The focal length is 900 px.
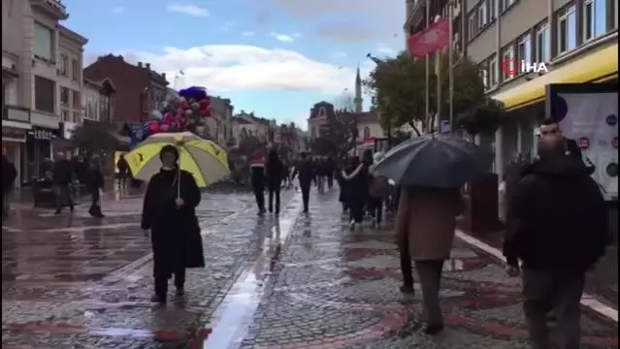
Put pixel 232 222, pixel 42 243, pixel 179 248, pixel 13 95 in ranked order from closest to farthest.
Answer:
pixel 179 248 < pixel 42 243 < pixel 232 222 < pixel 13 95

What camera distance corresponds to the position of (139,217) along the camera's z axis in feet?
76.0

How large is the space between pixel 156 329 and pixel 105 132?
171ft

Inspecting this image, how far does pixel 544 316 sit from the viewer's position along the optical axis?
6.29 meters

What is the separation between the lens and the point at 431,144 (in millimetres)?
8023

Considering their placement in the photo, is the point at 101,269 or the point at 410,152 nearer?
the point at 410,152

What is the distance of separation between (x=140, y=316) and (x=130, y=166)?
2847mm

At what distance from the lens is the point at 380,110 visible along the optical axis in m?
32.8

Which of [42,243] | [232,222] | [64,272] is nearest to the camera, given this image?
[64,272]

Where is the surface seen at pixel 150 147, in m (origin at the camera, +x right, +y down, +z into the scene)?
(-1.93, -0.32, 10.89)

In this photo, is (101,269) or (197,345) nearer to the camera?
(197,345)

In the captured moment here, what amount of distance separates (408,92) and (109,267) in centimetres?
2072

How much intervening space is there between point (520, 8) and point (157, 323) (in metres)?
26.3

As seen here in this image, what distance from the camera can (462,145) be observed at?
26.6 ft

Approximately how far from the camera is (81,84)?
6544 centimetres

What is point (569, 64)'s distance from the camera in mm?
24391

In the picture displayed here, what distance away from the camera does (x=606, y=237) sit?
618cm

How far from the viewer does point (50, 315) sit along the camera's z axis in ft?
29.0

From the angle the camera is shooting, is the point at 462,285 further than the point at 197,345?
Yes

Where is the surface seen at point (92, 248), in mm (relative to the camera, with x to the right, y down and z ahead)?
(-3702, 1264, 15297)

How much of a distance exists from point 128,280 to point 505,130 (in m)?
25.5

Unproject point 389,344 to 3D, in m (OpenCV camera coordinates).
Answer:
(0.67, 1.44, 7.61)

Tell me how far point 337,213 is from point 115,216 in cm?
584
